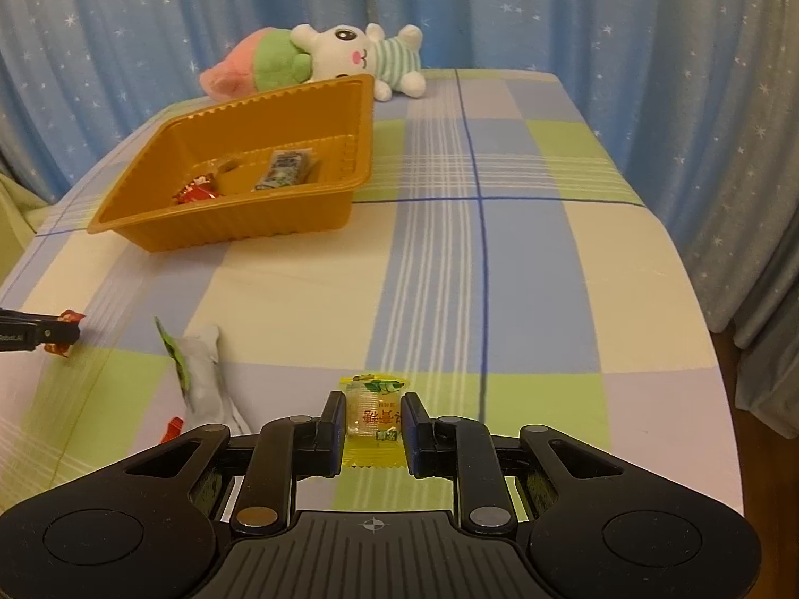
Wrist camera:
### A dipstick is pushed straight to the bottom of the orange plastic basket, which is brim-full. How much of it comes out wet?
2.6 in

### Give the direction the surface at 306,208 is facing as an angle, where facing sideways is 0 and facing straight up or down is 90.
20°

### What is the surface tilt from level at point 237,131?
79°

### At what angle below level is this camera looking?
49°

